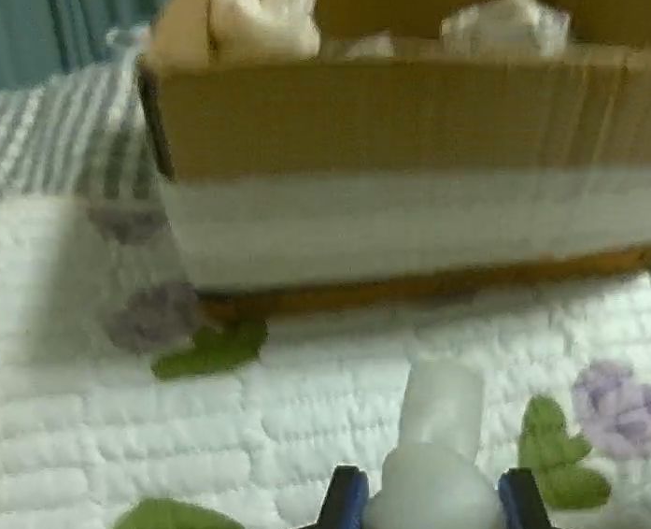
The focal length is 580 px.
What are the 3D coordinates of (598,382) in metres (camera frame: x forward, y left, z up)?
(0.201, -0.104, -0.044)

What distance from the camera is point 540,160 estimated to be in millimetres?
181

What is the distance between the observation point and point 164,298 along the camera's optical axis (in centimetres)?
24.0

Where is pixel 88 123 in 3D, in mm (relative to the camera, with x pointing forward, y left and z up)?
(354, 159, 95)

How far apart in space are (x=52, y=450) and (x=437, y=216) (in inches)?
6.52

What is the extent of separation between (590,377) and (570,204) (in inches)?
2.67

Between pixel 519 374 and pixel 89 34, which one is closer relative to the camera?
pixel 519 374

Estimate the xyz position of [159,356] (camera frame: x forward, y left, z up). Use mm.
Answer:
(216, 65, -34)

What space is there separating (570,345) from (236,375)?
0.131 metres

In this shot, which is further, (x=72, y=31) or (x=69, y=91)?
(x=72, y=31)

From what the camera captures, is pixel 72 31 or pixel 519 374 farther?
pixel 72 31

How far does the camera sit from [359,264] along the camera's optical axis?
207mm

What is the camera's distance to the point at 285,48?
0.267 meters

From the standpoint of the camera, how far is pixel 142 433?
0.645 ft

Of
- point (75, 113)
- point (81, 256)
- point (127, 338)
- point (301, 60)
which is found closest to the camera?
point (301, 60)

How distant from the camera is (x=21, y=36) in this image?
154.1cm

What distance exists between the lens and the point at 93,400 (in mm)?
205

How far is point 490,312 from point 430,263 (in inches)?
1.53

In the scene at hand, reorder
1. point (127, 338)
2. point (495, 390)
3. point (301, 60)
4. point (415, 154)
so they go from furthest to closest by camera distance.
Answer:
point (127, 338) > point (495, 390) > point (415, 154) > point (301, 60)

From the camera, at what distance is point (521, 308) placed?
0.227 metres

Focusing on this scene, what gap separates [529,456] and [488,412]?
0.86 inches

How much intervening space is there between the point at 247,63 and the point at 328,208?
0.057 m

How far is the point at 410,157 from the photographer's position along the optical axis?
0.176 meters
